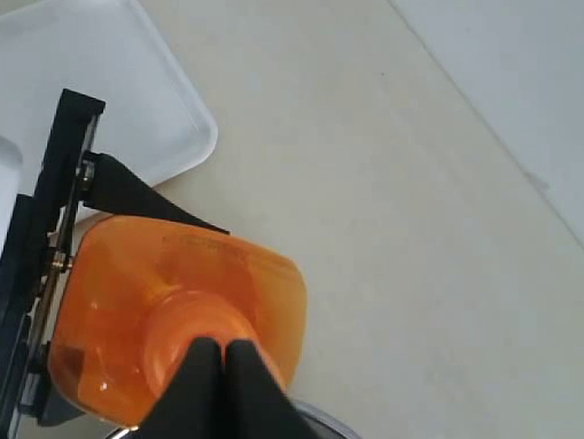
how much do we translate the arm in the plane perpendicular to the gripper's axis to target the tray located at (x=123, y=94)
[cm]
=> 7.3 cm left and 1.9 cm up should do it.
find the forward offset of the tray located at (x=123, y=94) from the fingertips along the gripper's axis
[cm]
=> 34.2 cm.
